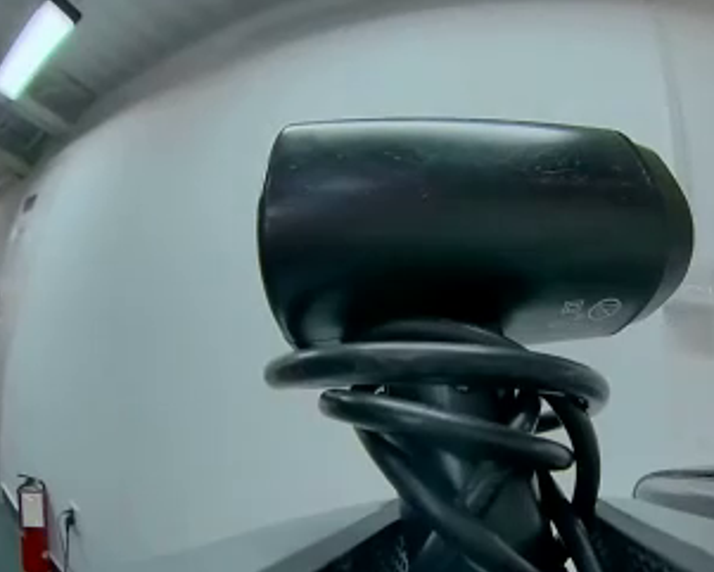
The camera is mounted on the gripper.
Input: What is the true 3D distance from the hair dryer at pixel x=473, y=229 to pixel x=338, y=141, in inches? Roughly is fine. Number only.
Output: 2
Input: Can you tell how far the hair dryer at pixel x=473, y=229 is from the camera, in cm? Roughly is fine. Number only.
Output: 9
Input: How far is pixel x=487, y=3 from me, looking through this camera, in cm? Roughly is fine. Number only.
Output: 89
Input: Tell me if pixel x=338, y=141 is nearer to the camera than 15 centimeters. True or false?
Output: true
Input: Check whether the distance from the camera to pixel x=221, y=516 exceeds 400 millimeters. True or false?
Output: true
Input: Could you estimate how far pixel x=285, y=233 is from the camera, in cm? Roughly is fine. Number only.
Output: 9
